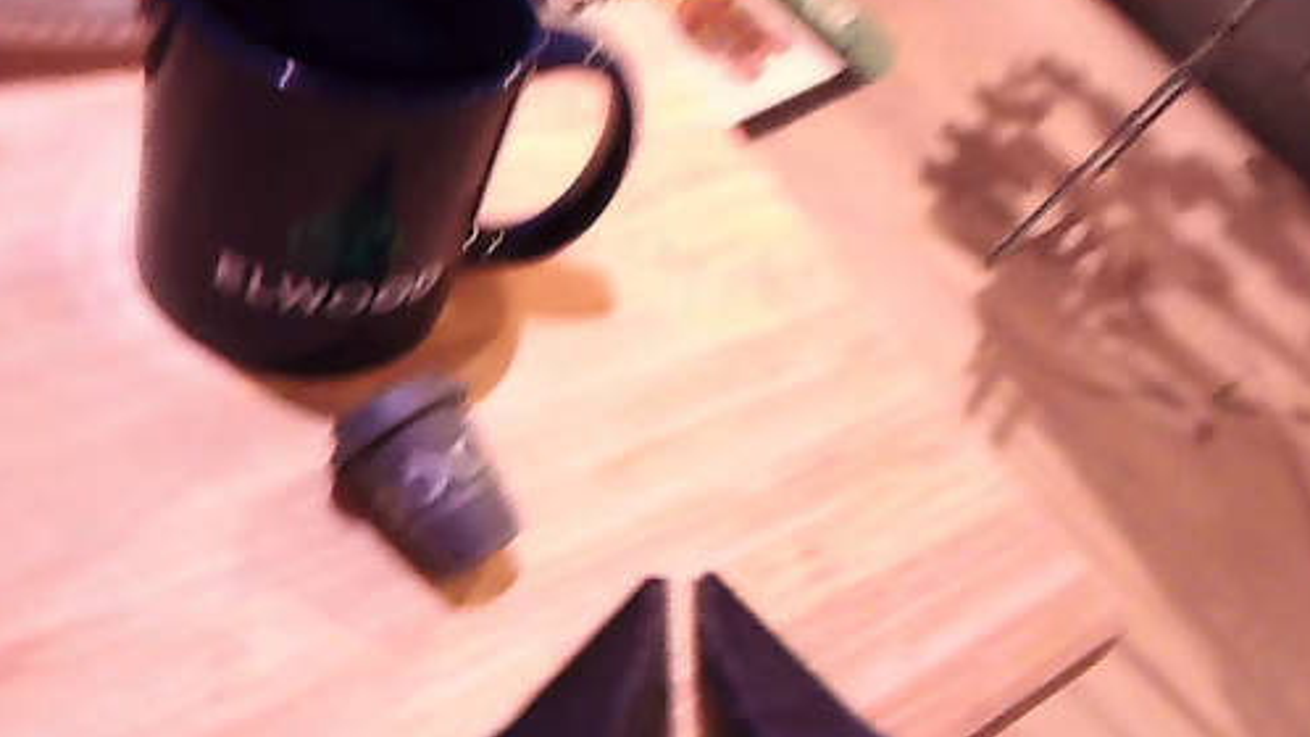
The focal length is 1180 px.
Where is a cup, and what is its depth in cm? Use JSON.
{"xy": [335, 103], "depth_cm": 22.9}
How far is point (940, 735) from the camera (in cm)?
30.0
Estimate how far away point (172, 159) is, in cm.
25.8
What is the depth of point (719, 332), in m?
0.357
